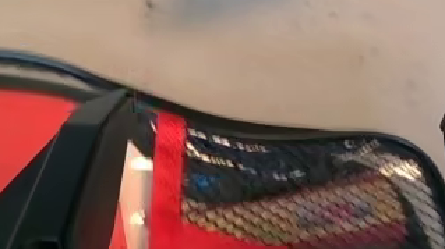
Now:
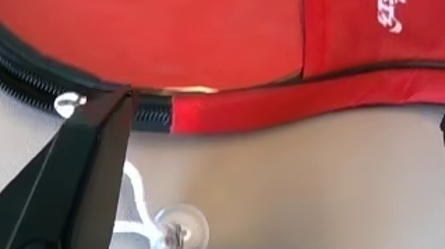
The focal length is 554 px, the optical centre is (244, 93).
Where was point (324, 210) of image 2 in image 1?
out of view
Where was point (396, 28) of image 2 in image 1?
out of view
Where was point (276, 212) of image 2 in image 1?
out of view
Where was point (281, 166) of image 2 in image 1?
out of view
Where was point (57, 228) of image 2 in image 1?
on the gripper
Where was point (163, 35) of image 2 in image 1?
out of view
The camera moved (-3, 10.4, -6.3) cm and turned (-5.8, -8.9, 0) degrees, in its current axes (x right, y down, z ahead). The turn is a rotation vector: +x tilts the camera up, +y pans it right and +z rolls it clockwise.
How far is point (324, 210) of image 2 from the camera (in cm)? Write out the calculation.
Same point in image 1: out of view, so can't triangulate
Estimated depth ~ 22.4 cm
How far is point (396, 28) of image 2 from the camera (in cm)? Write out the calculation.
Same point in image 1: out of view, so can't triangulate
Estimated depth ~ 24.4 cm
